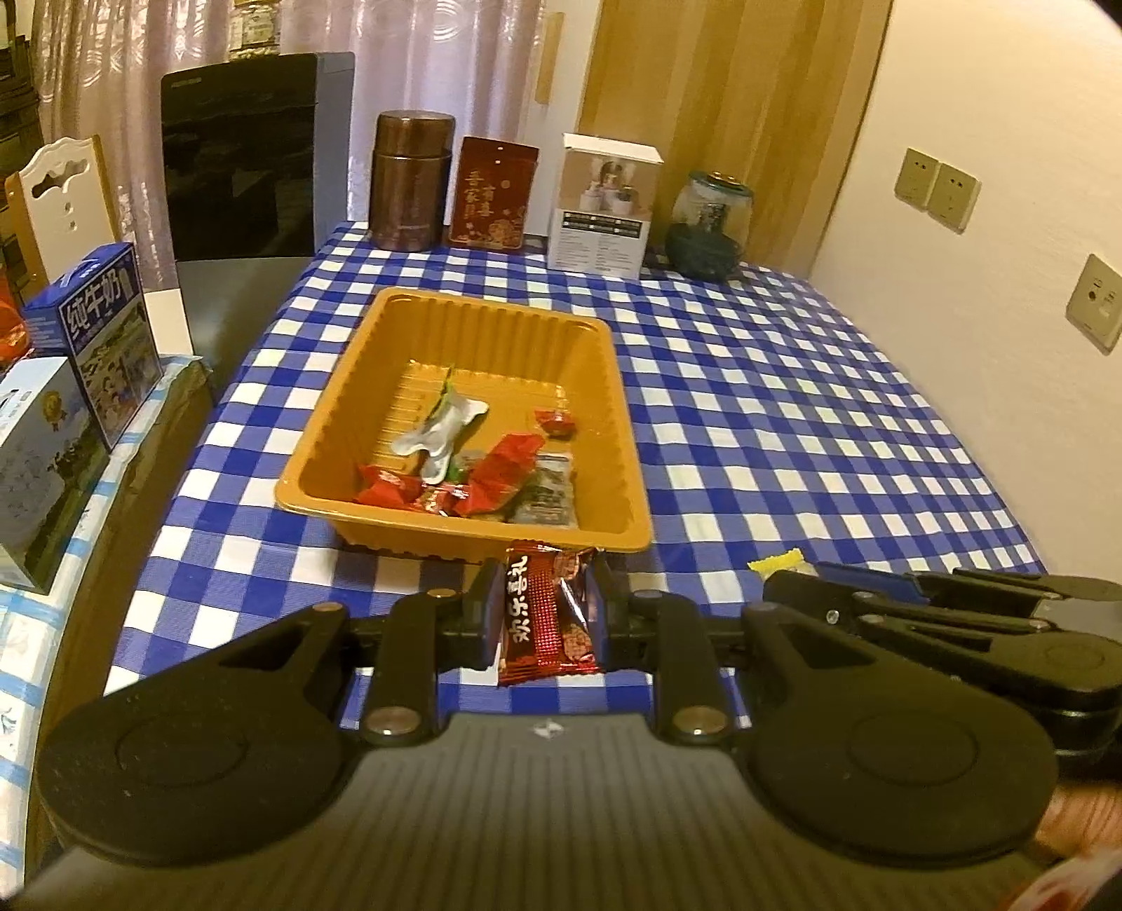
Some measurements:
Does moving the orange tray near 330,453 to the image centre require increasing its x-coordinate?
yes
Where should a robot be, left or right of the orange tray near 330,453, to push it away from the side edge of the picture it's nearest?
left
